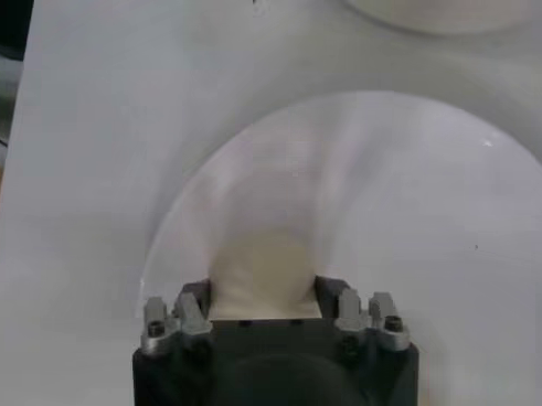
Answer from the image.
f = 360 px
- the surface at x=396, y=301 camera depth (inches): 10
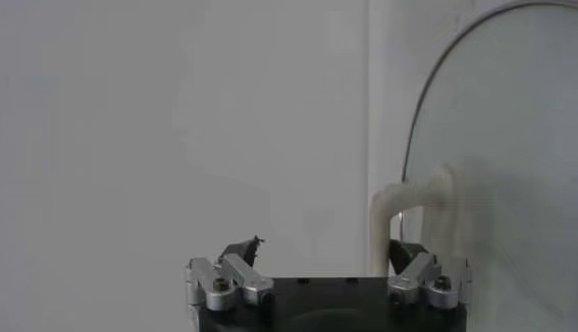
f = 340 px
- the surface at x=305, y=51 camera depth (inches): 20
